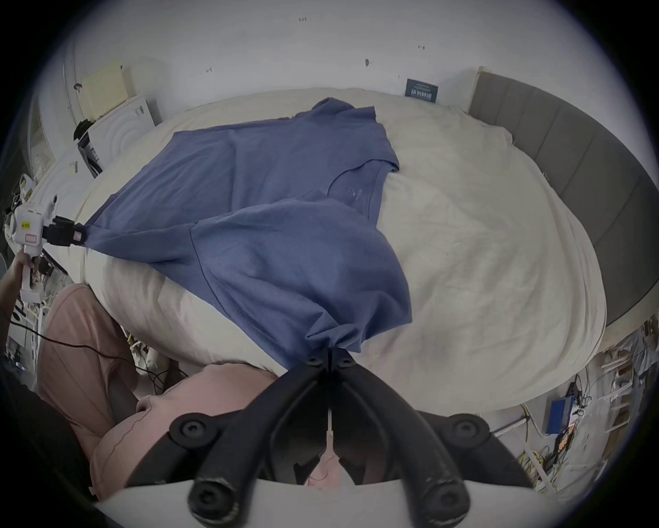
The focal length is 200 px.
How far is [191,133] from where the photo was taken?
426 mm

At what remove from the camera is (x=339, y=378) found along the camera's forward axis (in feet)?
0.261

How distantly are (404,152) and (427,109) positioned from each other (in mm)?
504

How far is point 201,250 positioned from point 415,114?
2.137ft

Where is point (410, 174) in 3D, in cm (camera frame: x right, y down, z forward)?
(12.3, -13.6, 26.0)

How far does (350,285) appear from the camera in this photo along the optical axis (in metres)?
0.147

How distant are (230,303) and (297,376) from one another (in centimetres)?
10.1

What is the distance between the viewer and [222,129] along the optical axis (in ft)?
1.324

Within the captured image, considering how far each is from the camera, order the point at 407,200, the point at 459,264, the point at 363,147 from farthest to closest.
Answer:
1. the point at 363,147
2. the point at 407,200
3. the point at 459,264

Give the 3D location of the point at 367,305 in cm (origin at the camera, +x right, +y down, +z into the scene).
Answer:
(2.8, 3.0, 13.9)

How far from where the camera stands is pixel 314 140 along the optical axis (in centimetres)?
32.0

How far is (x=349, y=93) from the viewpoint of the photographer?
2.090ft

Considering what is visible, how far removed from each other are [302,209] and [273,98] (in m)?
0.802

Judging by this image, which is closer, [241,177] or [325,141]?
[241,177]

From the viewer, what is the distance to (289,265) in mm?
162

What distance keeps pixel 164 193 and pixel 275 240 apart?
30.0 cm

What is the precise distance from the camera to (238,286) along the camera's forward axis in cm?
15.0

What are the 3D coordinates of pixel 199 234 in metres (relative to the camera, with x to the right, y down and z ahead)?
(-0.141, -0.032, 0.180)

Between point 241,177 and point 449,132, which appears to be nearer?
point 241,177

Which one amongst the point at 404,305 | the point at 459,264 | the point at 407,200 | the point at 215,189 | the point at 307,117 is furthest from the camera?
the point at 307,117

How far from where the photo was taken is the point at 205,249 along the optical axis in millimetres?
178

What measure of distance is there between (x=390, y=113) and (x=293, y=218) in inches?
19.76

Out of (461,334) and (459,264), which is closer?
(461,334)
